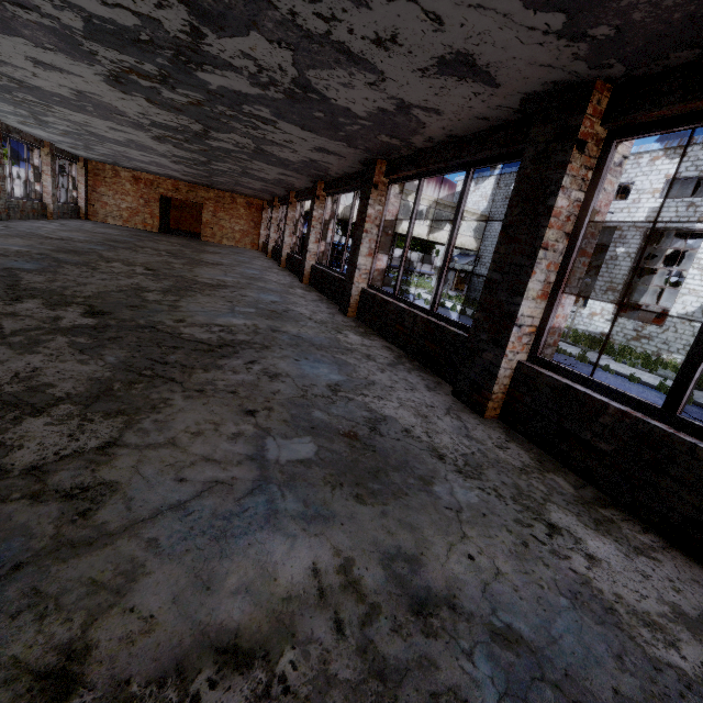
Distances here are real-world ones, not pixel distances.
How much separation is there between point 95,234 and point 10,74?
839 centimetres

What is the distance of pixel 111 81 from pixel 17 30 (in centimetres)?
129

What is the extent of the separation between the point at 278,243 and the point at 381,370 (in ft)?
55.0

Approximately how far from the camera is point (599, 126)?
10.1ft

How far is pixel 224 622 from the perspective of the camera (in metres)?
1.39

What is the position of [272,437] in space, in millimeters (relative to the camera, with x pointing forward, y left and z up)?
(2689, 601, -660)

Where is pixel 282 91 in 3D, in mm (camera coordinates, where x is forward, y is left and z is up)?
(4555, 890, 3366)

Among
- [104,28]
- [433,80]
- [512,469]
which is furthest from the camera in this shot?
[104,28]

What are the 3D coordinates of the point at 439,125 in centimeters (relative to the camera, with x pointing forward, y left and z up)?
(462, -116, 297)

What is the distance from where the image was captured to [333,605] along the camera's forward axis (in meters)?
1.54

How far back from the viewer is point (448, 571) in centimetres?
183

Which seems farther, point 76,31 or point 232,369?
point 76,31

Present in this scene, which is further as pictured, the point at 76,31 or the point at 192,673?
the point at 76,31

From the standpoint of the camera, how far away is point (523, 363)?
3639 mm

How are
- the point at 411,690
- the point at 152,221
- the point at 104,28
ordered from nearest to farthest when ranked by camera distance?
the point at 411,690
the point at 104,28
the point at 152,221

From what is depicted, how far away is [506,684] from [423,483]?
119 cm

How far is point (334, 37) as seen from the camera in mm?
3123

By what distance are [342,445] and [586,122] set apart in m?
3.44

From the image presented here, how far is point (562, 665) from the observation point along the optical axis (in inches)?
58.5

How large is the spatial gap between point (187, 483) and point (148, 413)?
2.95ft

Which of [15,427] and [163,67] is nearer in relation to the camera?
[15,427]

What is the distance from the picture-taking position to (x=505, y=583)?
182cm

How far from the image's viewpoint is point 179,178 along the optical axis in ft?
64.6
